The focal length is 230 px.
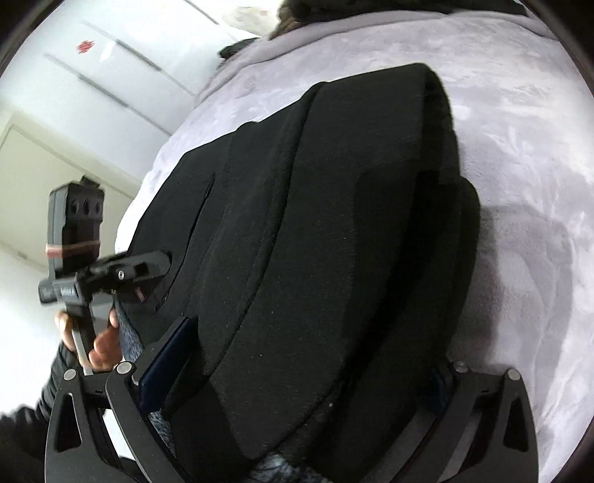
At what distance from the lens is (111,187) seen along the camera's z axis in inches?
51.80

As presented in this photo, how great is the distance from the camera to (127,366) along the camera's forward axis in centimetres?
6.5

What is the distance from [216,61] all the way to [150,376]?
2000 millimetres

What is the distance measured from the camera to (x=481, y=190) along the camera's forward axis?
0.10m

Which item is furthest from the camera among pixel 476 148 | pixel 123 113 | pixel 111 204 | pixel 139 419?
pixel 111 204

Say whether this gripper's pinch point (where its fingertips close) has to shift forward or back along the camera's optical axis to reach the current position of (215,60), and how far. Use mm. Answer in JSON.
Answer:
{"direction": "forward", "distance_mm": 1118}

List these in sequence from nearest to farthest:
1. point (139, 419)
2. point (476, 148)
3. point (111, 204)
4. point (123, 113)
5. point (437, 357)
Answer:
point (139, 419)
point (437, 357)
point (476, 148)
point (123, 113)
point (111, 204)

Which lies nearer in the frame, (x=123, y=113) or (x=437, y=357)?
(x=437, y=357)

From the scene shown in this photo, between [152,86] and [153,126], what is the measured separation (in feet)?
1.03

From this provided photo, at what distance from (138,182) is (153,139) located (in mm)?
311

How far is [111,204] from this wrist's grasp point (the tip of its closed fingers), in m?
1.93

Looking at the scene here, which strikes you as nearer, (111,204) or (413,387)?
(413,387)

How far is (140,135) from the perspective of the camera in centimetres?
114.0

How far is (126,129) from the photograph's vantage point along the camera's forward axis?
104.7cm

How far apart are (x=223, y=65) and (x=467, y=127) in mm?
857

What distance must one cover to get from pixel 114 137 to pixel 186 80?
2.127ft

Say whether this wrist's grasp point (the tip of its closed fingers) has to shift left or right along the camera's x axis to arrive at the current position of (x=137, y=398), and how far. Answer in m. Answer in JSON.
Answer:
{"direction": "left", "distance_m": 0.055}

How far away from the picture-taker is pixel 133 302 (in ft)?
0.63

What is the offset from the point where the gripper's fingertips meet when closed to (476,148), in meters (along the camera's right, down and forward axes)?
(0.122, -0.105, -0.025)

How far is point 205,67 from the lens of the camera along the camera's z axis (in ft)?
4.02

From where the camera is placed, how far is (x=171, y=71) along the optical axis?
1072 millimetres

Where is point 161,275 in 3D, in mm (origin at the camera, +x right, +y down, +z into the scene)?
(-121, 23, 188)

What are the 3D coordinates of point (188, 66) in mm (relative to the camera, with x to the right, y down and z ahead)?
(-757, -1347, 1137)

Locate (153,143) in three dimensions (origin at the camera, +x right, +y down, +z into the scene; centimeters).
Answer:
(-94.1, -73.3, 123.1)

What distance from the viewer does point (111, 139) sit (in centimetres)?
100.5

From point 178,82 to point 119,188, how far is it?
897 mm

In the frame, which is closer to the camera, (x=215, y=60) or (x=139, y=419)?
(x=139, y=419)
